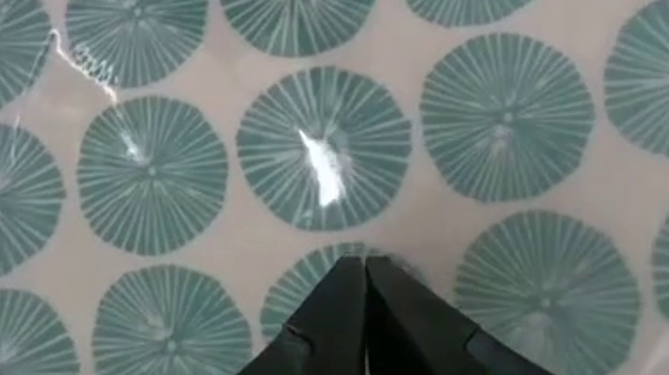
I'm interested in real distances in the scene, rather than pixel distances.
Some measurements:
If I drew a straight line from pixel (393,105) to pixel (585,23), how long would it be? Roughly is fine.
Answer: around 5 cm
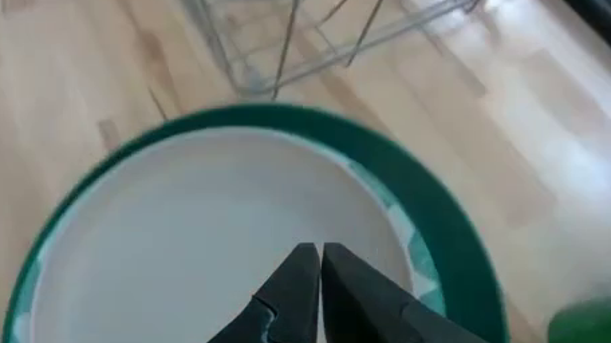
If I drew a straight line from pixel (213,181) to pixel (126,290), how long would it be? Roughly is fine.
Answer: around 8 cm
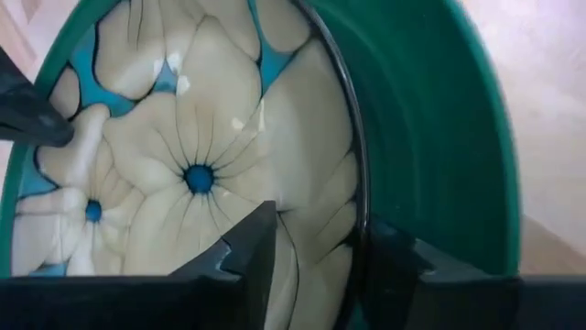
If I drew a straight line from pixel (224,94) to pixel (255,29), how long would it be? Roughly is fine.
Answer: around 3 cm
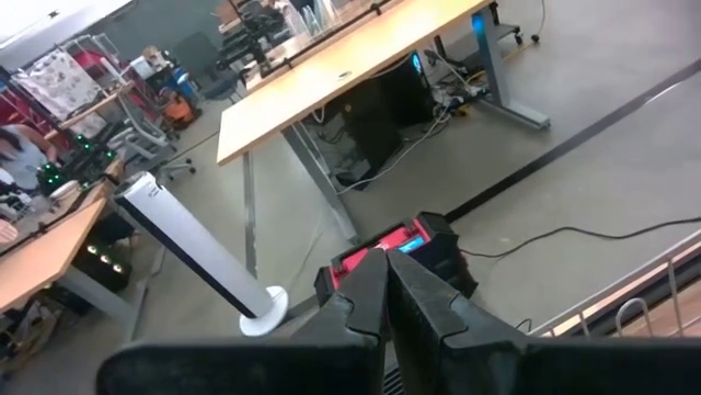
If I drew a straight line from pixel (249,219) to pixel (676,153), how long would it be? Roughly is fine.
Answer: around 244 cm
